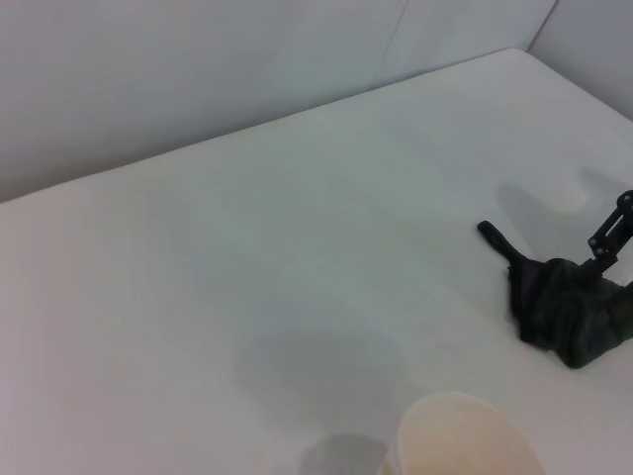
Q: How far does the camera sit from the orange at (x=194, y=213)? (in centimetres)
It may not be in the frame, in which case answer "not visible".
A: not visible
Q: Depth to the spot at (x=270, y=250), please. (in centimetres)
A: Approx. 42.3 centimeters
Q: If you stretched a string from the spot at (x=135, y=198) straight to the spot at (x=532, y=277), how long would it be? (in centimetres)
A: Approx. 30.3 centimeters
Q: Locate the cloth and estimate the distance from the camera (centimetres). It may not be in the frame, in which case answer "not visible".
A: (x=575, y=322), 43.9 centimeters
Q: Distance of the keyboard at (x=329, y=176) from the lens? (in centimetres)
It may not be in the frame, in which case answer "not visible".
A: not visible
